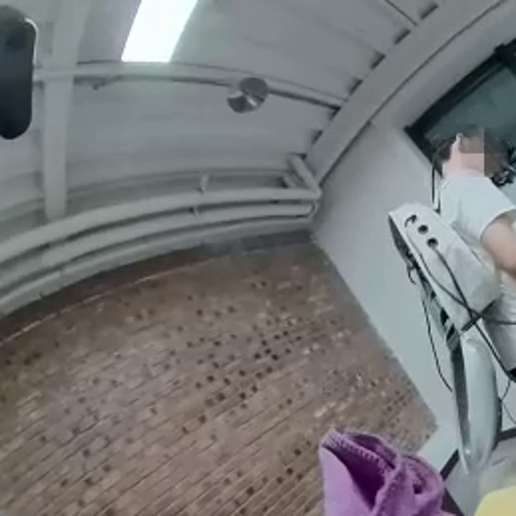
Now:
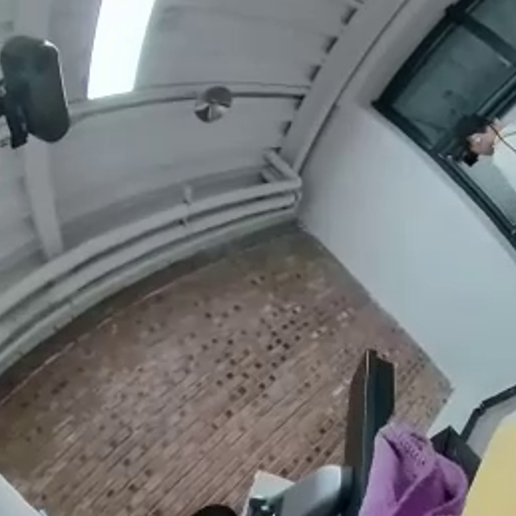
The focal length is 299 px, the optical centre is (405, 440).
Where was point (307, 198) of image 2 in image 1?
[324, 210]
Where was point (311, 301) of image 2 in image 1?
[309, 315]
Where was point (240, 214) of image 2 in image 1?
[252, 214]
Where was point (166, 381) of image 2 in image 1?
[143, 373]
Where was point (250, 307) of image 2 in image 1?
[244, 311]
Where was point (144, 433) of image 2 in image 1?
[110, 424]
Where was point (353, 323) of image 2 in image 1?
[347, 345]
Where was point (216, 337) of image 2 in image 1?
[203, 336]
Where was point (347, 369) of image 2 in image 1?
[333, 391]
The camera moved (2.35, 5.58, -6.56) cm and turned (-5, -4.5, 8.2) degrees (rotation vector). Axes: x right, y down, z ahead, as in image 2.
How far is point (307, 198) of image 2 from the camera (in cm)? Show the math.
In image 1: (324, 210)
Lens distortion: too large to triangulate
Depth by eye: about 198.8 cm
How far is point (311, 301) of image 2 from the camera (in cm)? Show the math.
In image 1: (309, 315)
Lens distortion: too large to triangulate
Depth by eye: about 202.0 cm
